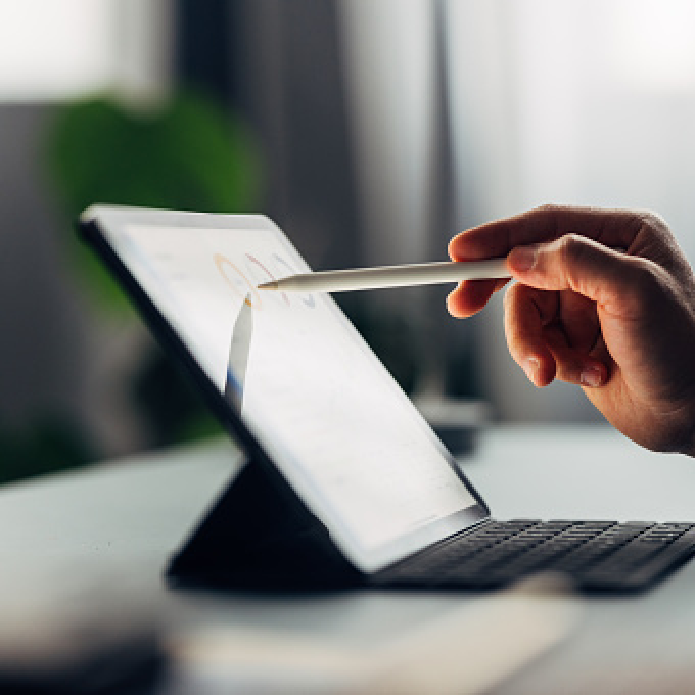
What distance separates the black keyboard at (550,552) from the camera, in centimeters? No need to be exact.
It's about 83 cm away.
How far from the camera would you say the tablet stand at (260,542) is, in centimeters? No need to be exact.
Estimated at 85 cm.
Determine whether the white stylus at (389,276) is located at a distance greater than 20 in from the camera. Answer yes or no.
yes
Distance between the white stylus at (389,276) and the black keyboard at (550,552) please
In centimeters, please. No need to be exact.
Roughly 13 cm in a straight line.
